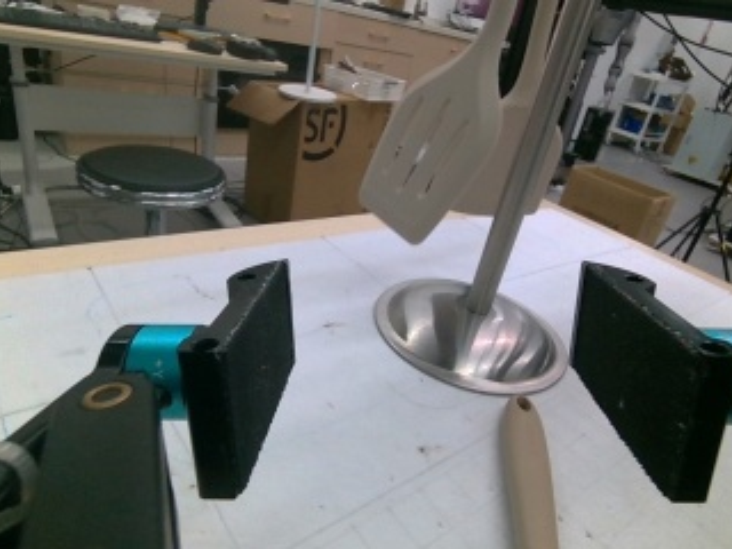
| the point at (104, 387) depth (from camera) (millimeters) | 67 |
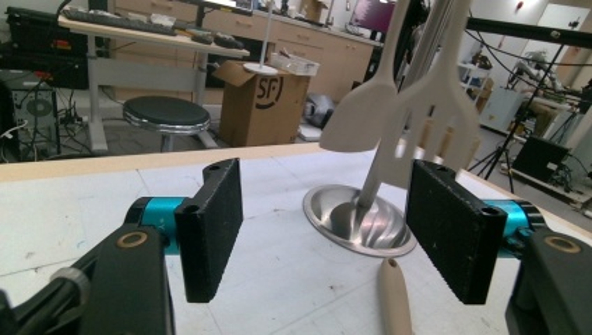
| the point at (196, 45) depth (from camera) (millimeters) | 1406 |
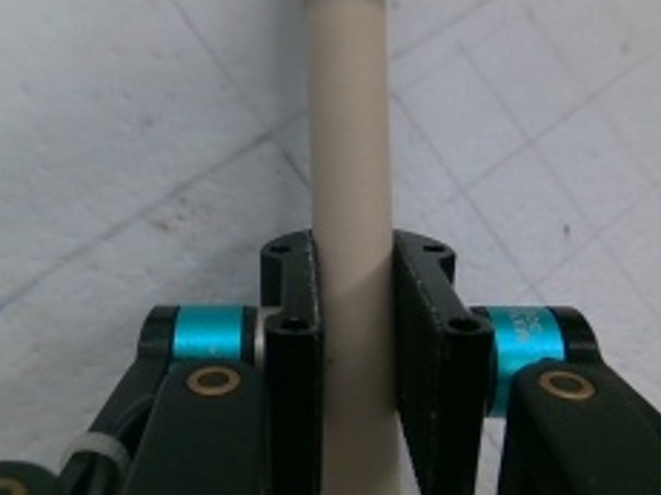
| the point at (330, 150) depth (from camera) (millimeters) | 95 |
